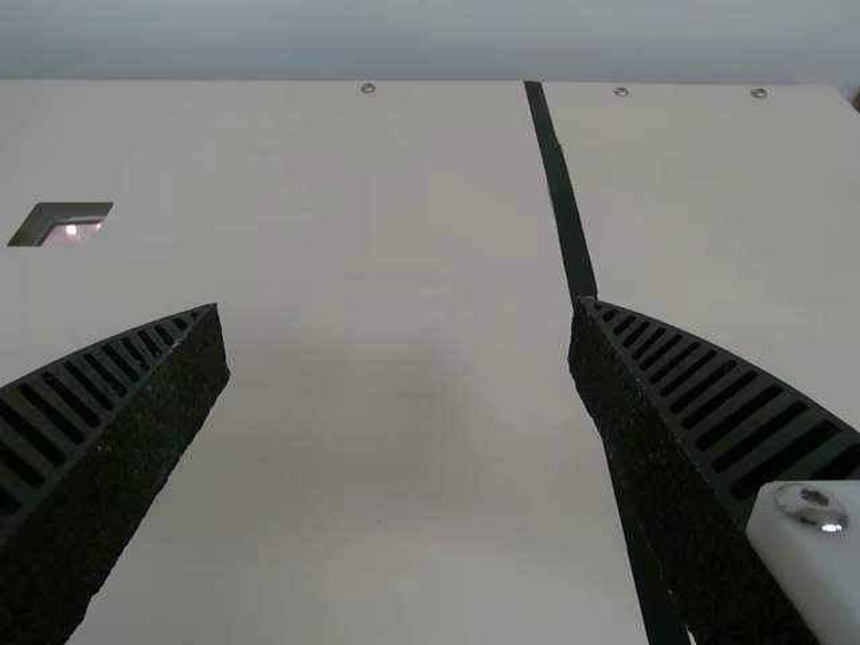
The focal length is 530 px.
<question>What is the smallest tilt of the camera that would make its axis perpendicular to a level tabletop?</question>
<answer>38°</answer>
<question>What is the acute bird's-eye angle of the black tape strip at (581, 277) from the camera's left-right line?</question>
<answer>90°</answer>
